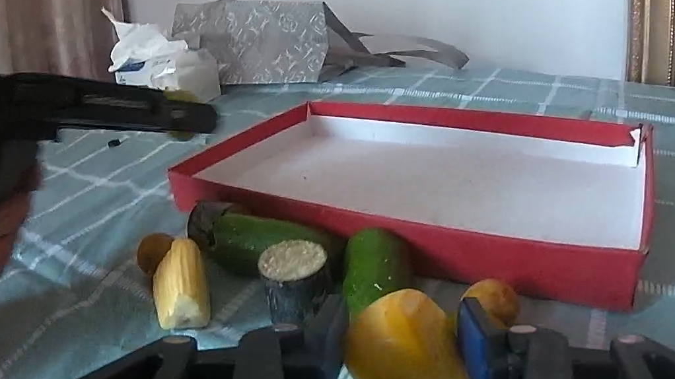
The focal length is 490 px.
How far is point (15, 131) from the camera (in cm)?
17.5
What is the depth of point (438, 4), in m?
0.866
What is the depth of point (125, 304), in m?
0.244
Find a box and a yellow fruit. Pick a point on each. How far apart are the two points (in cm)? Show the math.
Box: pixel (547, 205), depth ≈ 32.1 cm
Yellow fruit: pixel (499, 300), depth ≈ 20.8 cm
Offset in the image plane ≈ 6.6 cm
Depth offset = 32.1 − 20.8 = 11.3 cm
Straight-line distance = √(offset in the image plane² + depth offset²) = √(6.6² + 11.3²) = 13.1 cm
